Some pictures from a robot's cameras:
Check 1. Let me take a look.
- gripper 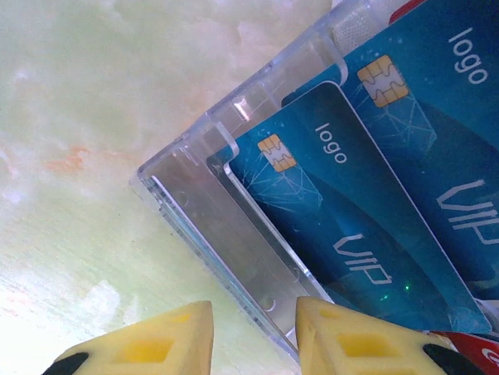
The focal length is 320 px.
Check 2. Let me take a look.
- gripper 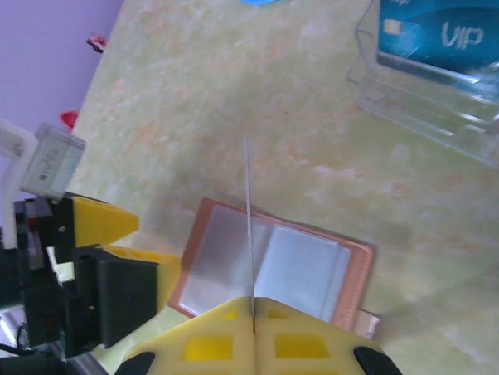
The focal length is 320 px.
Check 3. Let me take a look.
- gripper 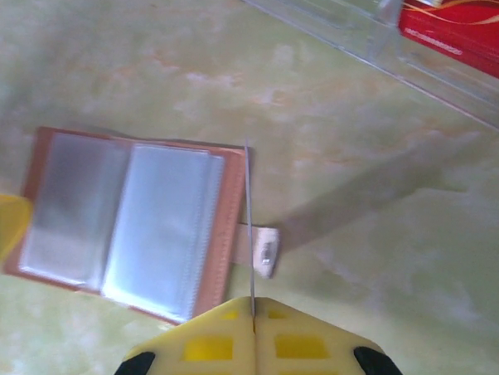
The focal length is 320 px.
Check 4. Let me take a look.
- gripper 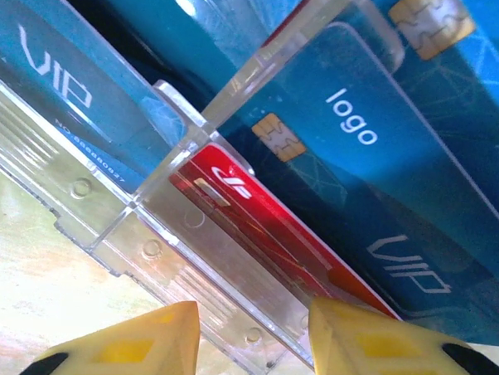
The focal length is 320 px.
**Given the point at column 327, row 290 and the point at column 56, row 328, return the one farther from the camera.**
the point at column 56, row 328

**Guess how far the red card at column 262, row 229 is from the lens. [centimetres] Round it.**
9 centimetres

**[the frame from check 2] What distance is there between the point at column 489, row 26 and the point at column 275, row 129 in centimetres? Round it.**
17 centimetres

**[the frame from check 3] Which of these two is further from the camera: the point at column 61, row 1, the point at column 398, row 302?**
the point at column 61, row 1

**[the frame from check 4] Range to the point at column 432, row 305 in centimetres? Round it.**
8 centimetres

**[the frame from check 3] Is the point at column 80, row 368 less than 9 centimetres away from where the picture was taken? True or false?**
false

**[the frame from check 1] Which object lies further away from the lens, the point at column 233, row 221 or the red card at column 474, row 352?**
the point at column 233, row 221

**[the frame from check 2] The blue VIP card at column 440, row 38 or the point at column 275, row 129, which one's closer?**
the blue VIP card at column 440, row 38

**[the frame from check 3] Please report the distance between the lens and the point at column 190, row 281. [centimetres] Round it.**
18 centimetres

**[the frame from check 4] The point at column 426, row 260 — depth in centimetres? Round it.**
7 centimetres

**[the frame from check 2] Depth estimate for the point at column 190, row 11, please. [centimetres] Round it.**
46 centimetres

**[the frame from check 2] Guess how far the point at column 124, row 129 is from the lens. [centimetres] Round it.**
48 centimetres

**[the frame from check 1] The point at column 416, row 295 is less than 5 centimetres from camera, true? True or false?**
false

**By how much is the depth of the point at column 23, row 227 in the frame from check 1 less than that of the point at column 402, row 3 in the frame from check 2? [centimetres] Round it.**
7 centimetres

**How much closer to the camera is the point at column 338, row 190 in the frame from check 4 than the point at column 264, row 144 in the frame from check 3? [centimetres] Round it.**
11 centimetres

